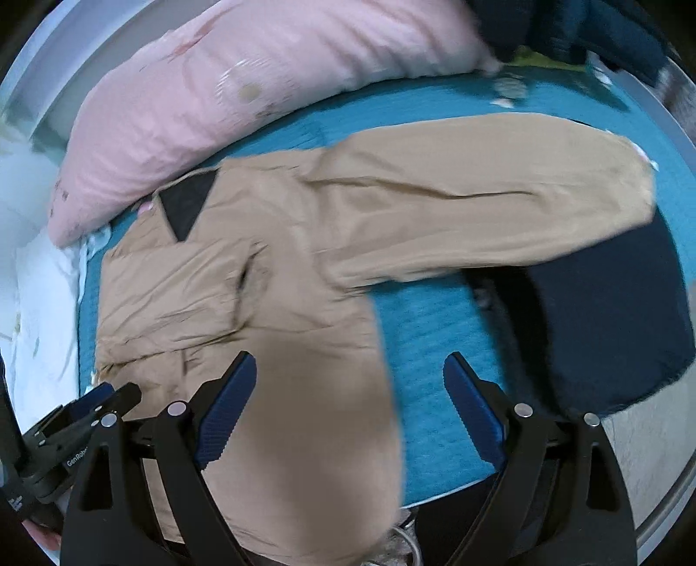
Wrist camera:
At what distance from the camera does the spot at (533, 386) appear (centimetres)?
19.3
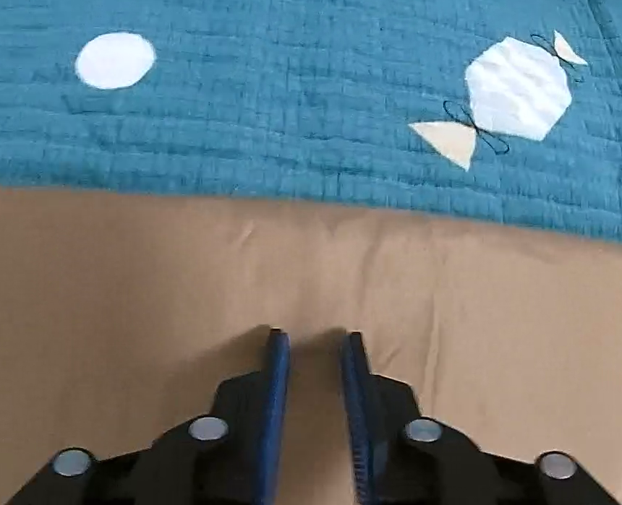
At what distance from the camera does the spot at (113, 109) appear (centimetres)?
18.6
